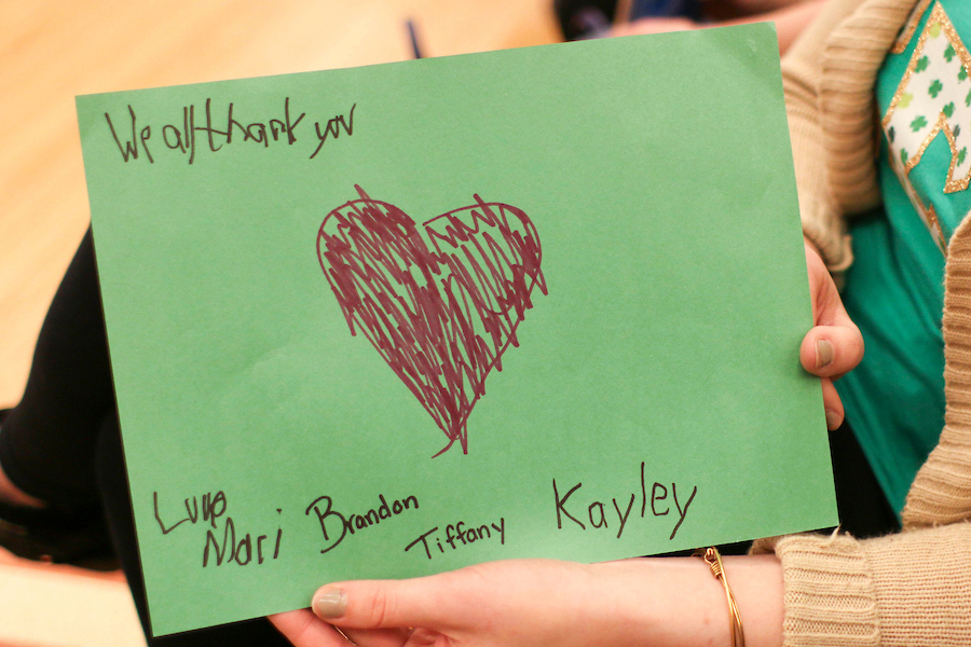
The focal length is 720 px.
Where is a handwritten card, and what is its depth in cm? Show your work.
Pixel: (455, 316)
Endpoints: (115, 359), (801, 273)
Apparent size = sqrt((801 - 115)^2 + (359 - 273)^2) = 691 px
True size: about 27.7 cm
Depth = focal length * true size / apparent size = 720 * 27.7 / 691 = 28.9 cm
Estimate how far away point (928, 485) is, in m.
0.307
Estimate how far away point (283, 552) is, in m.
0.285
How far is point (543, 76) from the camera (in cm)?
29.1
